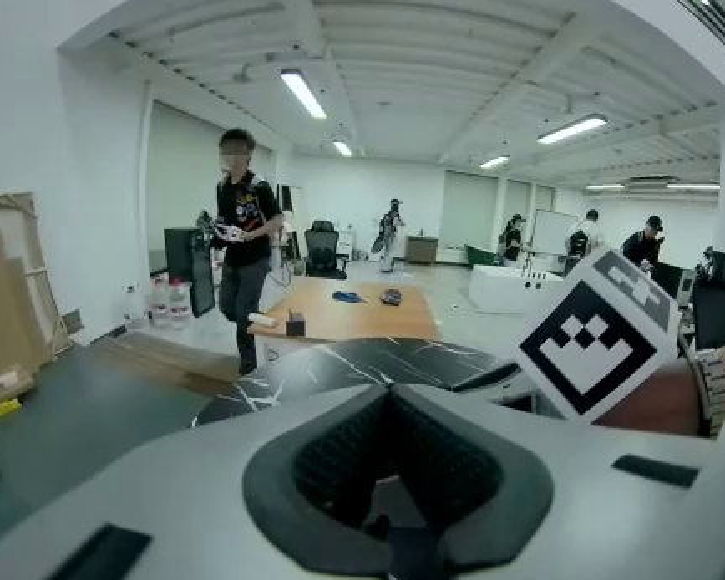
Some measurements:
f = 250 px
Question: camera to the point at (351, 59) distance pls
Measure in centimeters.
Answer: 190.9 cm from the camera.

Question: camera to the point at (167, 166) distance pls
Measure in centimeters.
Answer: 272.9 cm from the camera.

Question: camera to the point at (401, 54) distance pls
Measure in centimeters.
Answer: 180.9 cm from the camera.

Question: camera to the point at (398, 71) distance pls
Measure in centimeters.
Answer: 213.5 cm from the camera.

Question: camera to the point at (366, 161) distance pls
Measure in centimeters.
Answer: 545.9 cm from the camera.

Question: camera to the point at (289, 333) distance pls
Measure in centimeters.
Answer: 124.6 cm from the camera.

